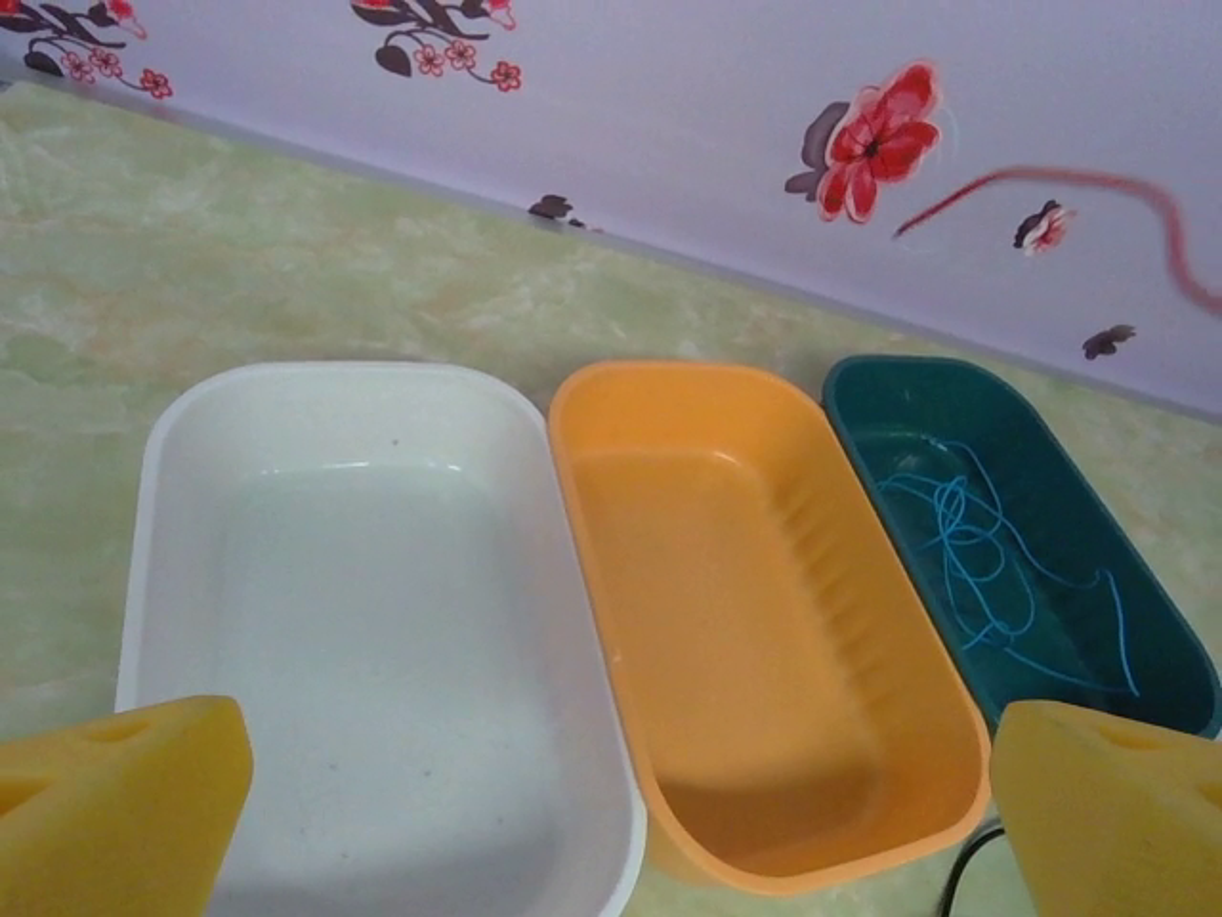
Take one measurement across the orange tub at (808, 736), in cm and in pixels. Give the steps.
True span ≈ 24.4 cm
Edge pixels: (716, 365), (839, 882)
Span in pixels = √((839 - 716)² + (882 - 365)²) = 531 px
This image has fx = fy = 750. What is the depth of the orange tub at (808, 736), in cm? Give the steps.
Depth = focal length × true span / span in pixels = 750 × 24.4 / 531 = 34.5 cm
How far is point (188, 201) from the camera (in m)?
0.453
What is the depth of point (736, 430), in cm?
43.4
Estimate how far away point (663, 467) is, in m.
0.430
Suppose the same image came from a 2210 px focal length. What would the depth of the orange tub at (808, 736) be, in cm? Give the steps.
Depth = focal length × true span / span in pixels = 2210 × 24.4 / 531 = 101.6 cm
